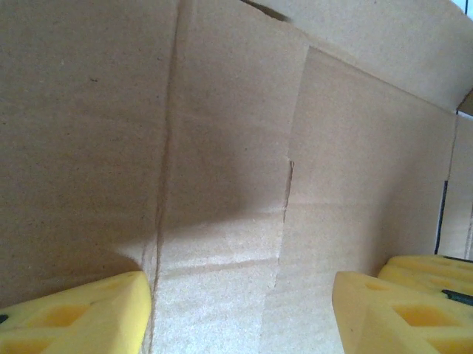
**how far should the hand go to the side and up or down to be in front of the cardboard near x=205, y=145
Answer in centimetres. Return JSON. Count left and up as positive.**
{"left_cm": 1.2, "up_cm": 3.6}

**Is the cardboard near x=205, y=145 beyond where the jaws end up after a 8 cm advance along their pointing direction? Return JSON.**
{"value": false}

